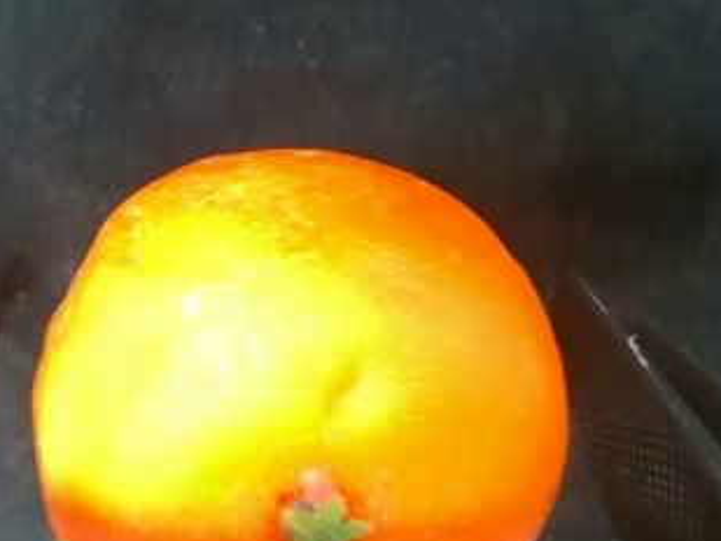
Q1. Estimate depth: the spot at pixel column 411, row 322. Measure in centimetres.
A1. Around 8.7 centimetres.

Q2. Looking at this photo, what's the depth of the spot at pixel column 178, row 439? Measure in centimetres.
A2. About 8.2 centimetres.

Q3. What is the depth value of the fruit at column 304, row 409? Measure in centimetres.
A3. Somewhere near 8.2 centimetres.

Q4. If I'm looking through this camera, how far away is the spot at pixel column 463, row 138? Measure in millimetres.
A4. The spot at pixel column 463, row 138 sits about 128 millimetres away.

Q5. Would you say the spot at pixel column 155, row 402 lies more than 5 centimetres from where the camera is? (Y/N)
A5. Y

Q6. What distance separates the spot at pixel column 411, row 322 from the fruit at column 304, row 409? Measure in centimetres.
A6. Looks like 1.5 centimetres.

